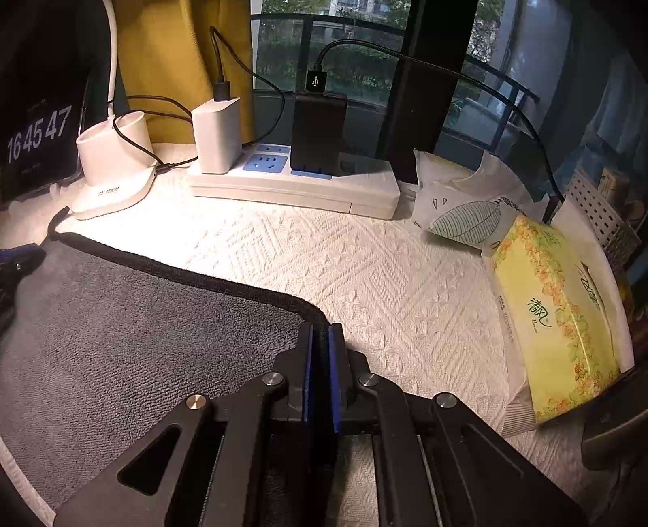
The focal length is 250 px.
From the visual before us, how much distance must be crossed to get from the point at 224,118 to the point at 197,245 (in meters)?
0.099

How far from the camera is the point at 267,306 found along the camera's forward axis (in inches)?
5.15

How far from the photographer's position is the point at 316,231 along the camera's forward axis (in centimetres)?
19.2

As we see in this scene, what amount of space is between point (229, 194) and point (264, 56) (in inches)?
86.78

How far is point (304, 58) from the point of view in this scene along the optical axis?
1.352 meters

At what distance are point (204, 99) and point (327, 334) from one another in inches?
9.54

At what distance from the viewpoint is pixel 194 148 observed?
247 millimetres

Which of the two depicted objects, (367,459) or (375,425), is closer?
(375,425)

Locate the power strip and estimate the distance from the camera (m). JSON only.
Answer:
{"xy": [292, 183], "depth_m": 0.196}

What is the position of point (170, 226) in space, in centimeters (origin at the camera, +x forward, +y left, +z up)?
(17.5, 12.2, 3.2)

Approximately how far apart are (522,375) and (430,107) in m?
0.314

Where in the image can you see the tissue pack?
(559, 316)

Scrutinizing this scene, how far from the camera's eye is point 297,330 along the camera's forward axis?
4.84 inches

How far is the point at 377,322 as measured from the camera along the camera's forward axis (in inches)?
5.76

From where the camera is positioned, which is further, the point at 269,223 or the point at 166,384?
the point at 269,223

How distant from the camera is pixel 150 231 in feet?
0.552

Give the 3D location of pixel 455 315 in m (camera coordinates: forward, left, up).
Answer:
(0.155, -0.095, -0.035)

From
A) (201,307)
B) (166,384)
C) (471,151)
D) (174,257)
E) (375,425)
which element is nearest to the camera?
(375,425)

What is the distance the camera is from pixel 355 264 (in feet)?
0.575
